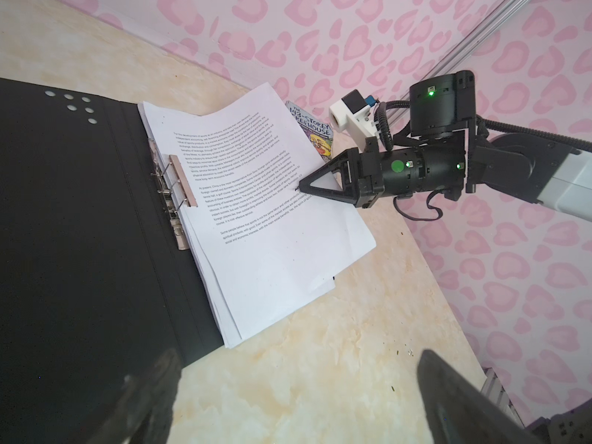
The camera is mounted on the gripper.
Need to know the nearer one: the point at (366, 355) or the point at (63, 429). point at (63, 429)
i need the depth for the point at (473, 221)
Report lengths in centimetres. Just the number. 69.0
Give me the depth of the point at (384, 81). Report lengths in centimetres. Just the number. 71.3
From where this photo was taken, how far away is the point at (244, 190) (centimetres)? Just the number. 36.0
